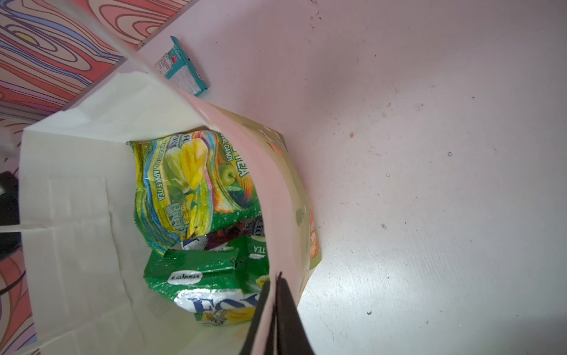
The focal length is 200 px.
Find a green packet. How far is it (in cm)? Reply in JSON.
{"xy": [195, 191], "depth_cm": 18.7}
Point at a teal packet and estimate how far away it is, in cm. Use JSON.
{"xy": [174, 65], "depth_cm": 42.0}
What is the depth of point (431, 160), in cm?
27.9
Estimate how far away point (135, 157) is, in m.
0.202
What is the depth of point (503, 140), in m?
0.253
